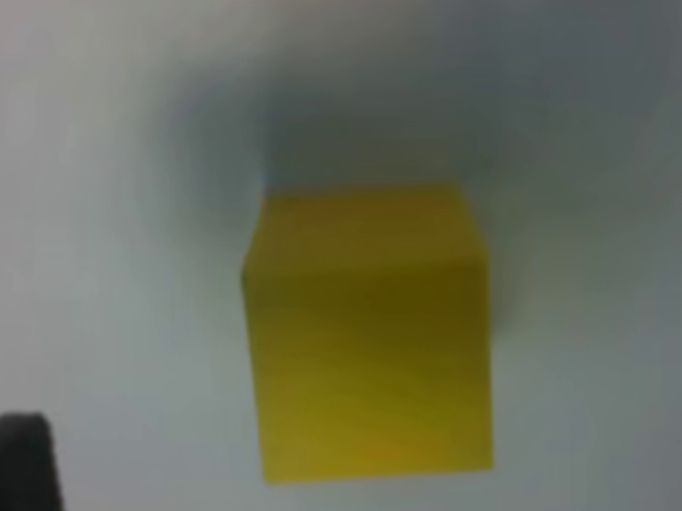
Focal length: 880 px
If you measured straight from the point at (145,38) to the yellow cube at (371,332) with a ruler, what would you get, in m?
0.074 m.

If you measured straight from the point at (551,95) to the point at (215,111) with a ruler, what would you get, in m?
0.067 m.

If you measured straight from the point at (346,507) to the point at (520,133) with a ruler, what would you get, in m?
0.099 m.

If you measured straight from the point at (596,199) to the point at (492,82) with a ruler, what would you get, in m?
0.033 m.

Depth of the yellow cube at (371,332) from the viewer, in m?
0.151 m.

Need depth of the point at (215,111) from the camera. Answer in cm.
17.7 cm.

